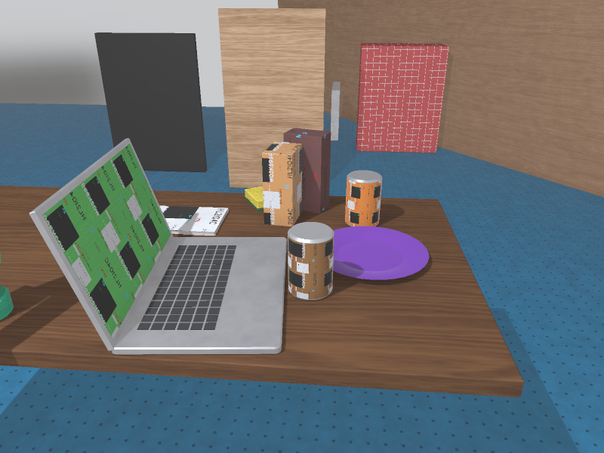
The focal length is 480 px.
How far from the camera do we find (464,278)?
83.7 cm

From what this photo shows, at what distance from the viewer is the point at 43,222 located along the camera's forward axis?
57.2 cm

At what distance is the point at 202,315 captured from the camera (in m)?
0.715

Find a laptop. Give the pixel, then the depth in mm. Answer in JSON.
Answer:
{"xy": [160, 269], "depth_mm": 838}

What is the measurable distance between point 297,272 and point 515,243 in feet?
6.136

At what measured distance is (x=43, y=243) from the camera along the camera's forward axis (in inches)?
37.68

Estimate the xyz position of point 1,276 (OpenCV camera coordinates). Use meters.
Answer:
(-0.527, 0.088, 0.840)

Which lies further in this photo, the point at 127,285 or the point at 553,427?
the point at 553,427

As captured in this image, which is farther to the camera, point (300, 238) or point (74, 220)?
point (300, 238)

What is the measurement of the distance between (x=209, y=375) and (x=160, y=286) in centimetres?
20.3

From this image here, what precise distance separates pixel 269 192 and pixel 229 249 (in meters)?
0.168

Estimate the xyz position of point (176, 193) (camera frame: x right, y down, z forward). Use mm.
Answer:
(-318, -83, 1210)

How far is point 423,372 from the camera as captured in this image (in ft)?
2.042

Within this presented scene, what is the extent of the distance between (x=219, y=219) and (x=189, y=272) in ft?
0.778

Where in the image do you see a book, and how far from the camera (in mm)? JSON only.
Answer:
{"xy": [194, 220], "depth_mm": 1040}

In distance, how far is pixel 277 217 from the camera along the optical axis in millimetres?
1028

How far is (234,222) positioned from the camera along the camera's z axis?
3.449ft

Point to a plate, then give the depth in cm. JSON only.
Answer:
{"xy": [377, 253], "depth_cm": 91.2}

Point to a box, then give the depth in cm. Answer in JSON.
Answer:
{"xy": [313, 166], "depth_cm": 105.3}

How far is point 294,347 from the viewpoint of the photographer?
667mm
